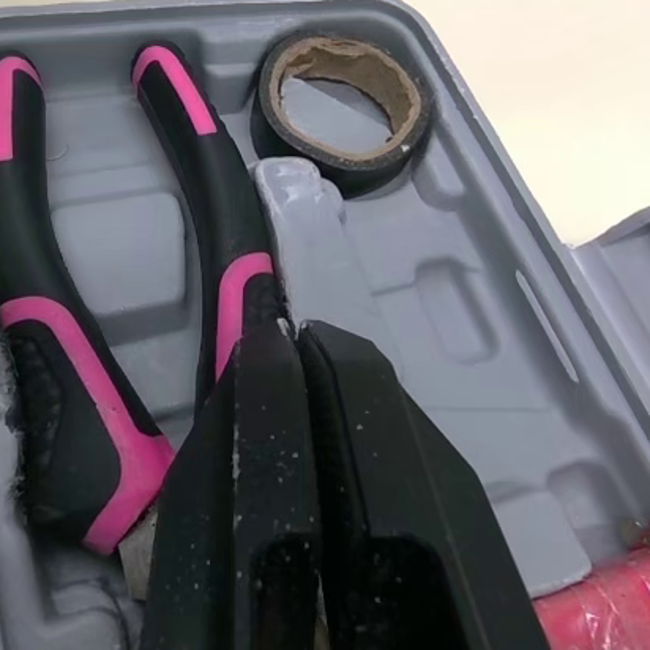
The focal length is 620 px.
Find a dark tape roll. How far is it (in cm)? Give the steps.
Position in the image: (351, 62)
Edge pixels: (261, 75), (417, 147)
Size in the image = sqrt((417 - 261)**2 + (147 - 75)**2) = 172 px
True size ~ 3.9 cm
Depth = focal length * true size / size in the image = 620 * 3.9 / 172 = 14.1 cm
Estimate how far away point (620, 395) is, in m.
0.12
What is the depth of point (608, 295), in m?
0.12
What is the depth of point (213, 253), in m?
0.12
